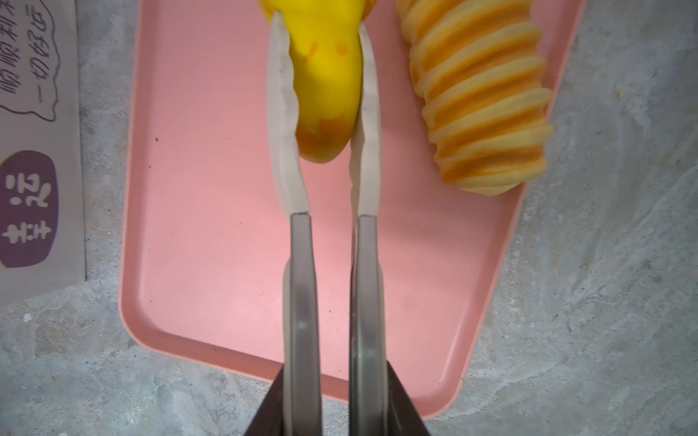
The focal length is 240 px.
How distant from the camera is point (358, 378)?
0.068m

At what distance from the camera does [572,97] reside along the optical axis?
0.163 m

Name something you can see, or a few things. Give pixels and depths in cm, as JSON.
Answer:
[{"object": "yellow bread", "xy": [324, 95], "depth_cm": 9.4}, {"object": "pink tray", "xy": [211, 189], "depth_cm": 18.4}, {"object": "striped roll", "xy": [484, 102], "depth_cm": 12.3}]

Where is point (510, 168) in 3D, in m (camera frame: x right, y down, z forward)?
(0.092, -0.033, 0.128)

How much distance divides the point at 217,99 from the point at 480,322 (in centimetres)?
23.7

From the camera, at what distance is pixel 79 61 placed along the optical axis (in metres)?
0.181

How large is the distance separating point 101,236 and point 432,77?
0.877ft

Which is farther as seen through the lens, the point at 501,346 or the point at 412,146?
the point at 501,346

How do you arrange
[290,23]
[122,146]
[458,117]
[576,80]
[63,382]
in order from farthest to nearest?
[63,382] > [122,146] > [576,80] > [458,117] > [290,23]

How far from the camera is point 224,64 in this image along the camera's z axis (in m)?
0.171

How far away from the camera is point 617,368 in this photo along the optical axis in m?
0.186

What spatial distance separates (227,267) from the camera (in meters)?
0.192

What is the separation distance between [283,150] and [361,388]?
0.072 metres

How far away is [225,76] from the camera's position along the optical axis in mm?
172

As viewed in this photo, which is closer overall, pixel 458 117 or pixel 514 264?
pixel 458 117

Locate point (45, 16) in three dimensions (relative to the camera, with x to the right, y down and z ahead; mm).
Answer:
(-186, -133, 159)

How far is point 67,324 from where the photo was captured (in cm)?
21.5

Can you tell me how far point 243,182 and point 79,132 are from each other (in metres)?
0.133
